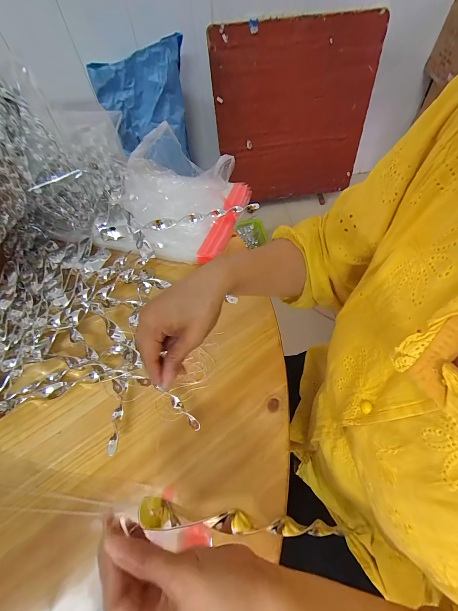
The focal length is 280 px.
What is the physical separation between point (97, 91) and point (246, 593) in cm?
156.2

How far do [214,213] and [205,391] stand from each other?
13.07 inches

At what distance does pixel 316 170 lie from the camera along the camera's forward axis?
1.666m

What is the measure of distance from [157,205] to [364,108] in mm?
1470

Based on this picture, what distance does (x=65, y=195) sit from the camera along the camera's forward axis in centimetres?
47.5

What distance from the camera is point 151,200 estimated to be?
50.4 centimetres

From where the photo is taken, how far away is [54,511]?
311 millimetres

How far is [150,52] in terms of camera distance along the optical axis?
1072 mm

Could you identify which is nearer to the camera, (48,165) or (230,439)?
(230,439)

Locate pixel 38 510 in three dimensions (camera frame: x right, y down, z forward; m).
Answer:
(-0.209, 0.227, 0.313)

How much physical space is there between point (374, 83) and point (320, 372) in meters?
1.601

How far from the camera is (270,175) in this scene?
1688 millimetres

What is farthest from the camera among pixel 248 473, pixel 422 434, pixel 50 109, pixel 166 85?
pixel 166 85

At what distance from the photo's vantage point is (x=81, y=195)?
0.479m

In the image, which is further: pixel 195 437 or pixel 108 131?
pixel 108 131

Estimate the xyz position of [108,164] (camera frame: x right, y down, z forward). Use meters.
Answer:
(-0.266, -0.315, 0.653)

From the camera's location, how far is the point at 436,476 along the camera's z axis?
16.9cm

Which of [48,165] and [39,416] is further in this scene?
[48,165]

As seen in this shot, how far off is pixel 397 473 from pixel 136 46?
65.79 inches

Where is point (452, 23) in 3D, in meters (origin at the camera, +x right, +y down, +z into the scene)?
(1.074, -1.344, 1.332)

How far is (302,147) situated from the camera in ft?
5.179

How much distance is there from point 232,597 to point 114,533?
0.091 m

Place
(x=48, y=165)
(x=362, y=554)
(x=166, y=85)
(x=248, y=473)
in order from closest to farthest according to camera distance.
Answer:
(x=248, y=473)
(x=362, y=554)
(x=48, y=165)
(x=166, y=85)
